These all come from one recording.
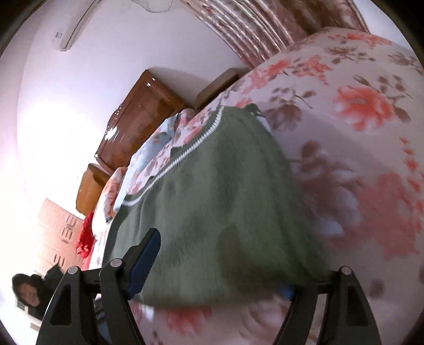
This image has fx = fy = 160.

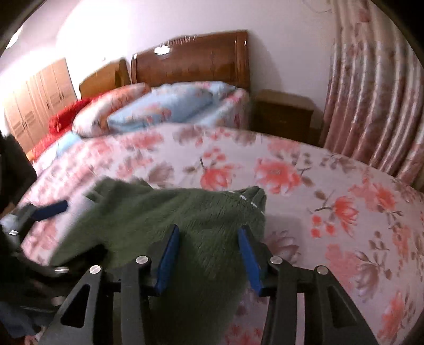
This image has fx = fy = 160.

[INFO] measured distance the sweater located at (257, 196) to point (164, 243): 9.7 cm
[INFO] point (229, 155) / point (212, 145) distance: 4.7 cm
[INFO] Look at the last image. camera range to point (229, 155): 27.5 cm
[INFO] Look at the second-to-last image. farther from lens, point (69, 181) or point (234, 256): Point (69, 181)
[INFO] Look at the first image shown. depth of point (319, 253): 7.0 cm
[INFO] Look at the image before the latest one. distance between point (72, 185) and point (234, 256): 365.0 cm
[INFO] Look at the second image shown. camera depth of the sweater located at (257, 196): 15.0 cm
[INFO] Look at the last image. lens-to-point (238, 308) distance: 11.8 cm
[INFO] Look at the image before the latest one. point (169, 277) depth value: 14.5 cm
